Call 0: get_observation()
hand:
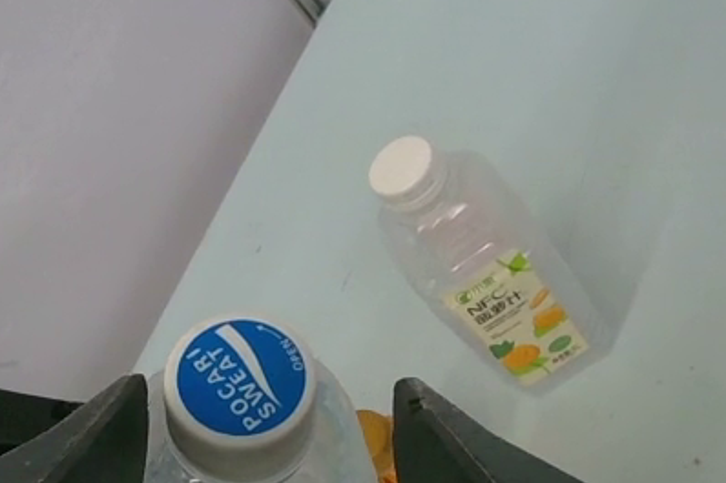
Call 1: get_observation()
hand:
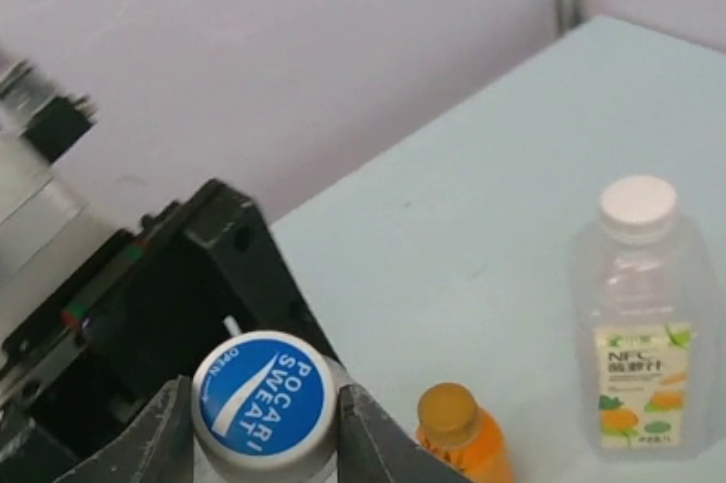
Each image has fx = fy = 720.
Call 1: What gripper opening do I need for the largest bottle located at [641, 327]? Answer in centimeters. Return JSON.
{"result_cm": 8.3}
